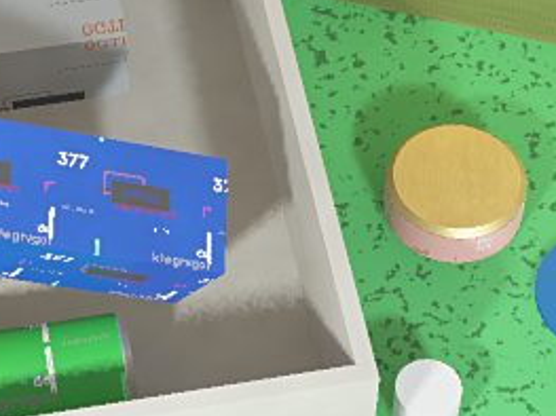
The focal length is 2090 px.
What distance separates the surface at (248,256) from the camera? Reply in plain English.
About 1.27 metres from the camera.

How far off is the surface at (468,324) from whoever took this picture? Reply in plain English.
It's roughly 1.25 metres from the lens.

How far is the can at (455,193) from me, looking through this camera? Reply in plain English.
I'd estimate 1.26 metres.

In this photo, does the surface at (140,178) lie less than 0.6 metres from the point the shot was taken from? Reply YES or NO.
NO

